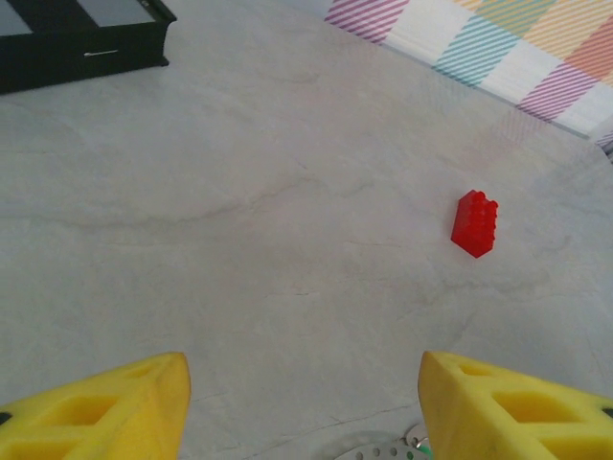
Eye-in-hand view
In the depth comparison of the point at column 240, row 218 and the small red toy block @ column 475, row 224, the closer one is the point at column 240, row 218.
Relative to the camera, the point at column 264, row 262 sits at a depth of 25.1 cm.
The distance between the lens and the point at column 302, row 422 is 20.8 cm.
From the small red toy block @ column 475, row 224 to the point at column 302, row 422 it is 23.5 cm.
